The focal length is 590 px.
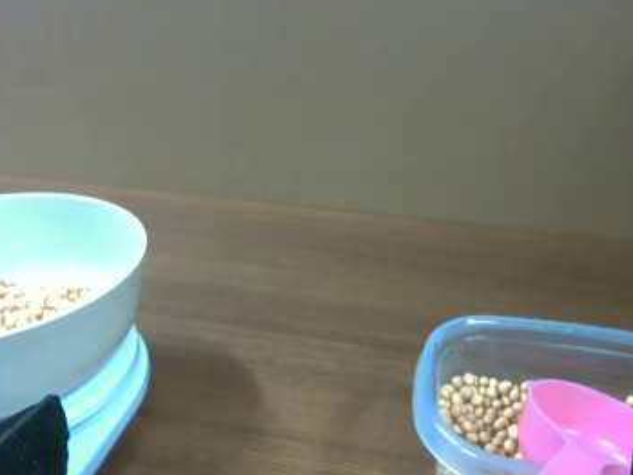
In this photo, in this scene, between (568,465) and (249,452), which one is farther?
(249,452)

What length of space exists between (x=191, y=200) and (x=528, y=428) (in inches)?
18.45

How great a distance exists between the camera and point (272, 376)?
0.399m

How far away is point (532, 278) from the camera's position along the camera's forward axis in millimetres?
524

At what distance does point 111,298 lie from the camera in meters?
0.302

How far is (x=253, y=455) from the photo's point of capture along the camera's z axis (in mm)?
339

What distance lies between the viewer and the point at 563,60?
1.744 ft

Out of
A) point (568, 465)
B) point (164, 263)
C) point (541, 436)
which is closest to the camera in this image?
point (568, 465)

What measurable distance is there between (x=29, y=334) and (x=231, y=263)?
26.9 centimetres

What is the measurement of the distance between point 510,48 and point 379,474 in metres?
0.401

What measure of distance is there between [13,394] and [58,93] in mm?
451

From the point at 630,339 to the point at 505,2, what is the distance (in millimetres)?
337

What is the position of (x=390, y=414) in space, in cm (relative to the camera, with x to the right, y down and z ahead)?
(4.7, 11.0, 36.9)

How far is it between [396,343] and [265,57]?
1.048ft

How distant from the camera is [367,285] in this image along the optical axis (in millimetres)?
508

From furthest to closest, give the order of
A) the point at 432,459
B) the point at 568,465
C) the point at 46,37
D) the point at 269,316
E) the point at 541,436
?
the point at 46,37
the point at 269,316
the point at 432,459
the point at 541,436
the point at 568,465

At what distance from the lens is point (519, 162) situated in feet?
1.919

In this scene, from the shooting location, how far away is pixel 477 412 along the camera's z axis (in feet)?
1.046

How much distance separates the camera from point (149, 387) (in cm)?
38.9

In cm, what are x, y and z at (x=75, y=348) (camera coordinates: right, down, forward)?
(-11.7, 5.4, 29.6)

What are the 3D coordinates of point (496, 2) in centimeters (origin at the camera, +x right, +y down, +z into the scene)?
(16.5, -21.5, 52.1)

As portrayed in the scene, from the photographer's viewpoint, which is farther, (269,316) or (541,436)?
(269,316)

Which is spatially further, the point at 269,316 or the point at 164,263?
the point at 164,263
